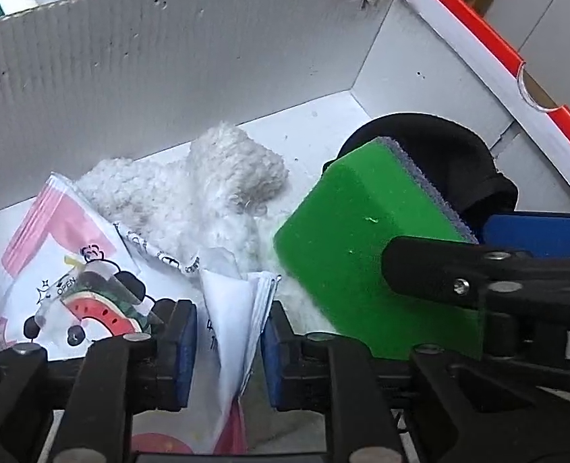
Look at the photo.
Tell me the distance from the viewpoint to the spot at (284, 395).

~10.1 centimetres

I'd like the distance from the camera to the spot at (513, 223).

~17.6 centimetres

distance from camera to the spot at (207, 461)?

~6.2 centimetres

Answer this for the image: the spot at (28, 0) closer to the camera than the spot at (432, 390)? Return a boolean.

False

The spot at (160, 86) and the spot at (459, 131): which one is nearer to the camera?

The spot at (459, 131)

